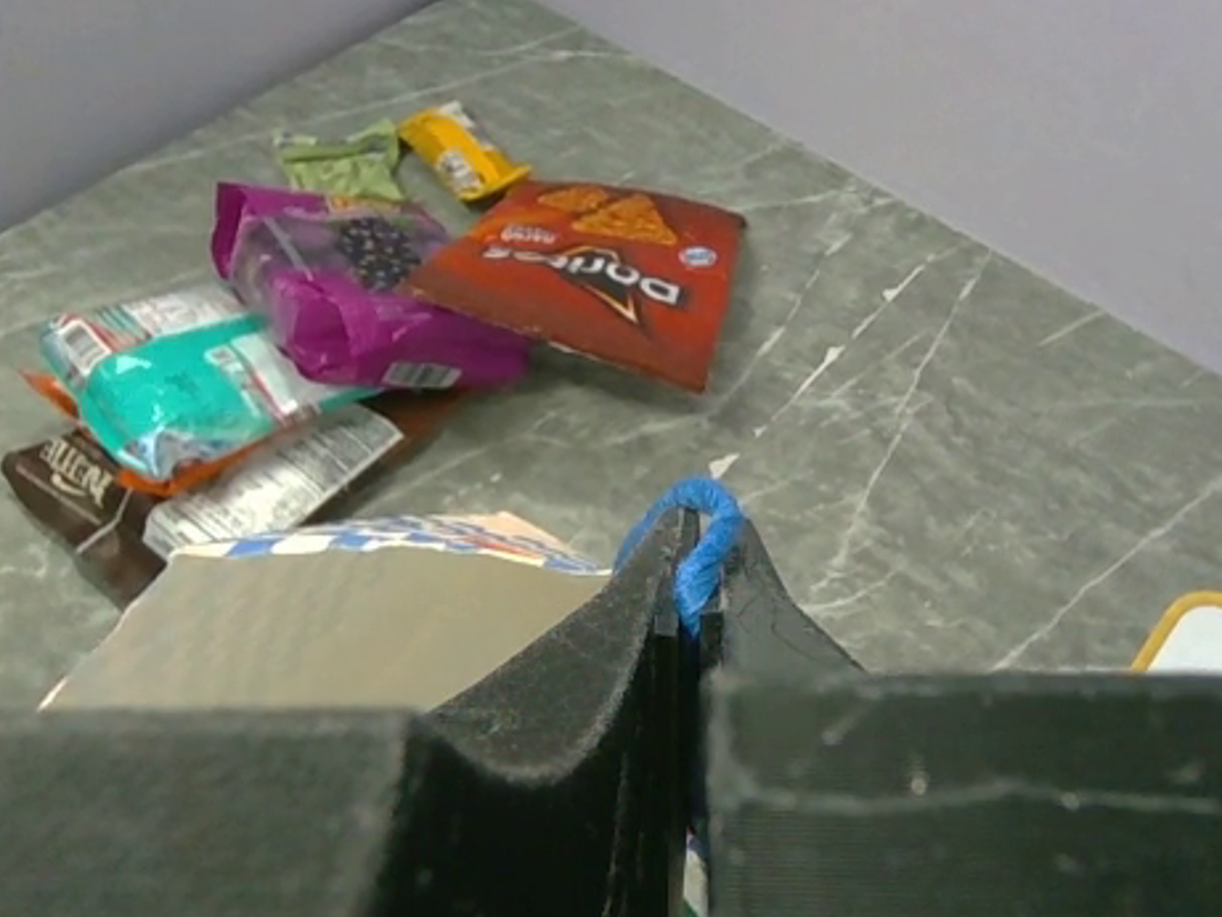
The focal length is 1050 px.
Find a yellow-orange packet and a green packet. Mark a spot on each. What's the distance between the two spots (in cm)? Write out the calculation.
Yellow-orange packet: pixel (444, 136), depth ≈ 76.7 cm
Green packet: pixel (353, 165), depth ≈ 75.1 cm
Gap in the image plane ≈ 6.6 cm
Depth gap = 76.7 − 75.1 = 1.6 cm
Distance = √(gap in the image plane² + depth gap²) = √(6.6² + 1.6²) = 6.8 cm
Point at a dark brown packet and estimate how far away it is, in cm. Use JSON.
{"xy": [59, 481], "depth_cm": 57.4}
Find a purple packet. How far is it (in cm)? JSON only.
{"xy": [319, 263], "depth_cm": 57.6}
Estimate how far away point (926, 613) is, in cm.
59.5
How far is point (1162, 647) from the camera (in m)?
0.46
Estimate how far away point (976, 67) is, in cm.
70.5
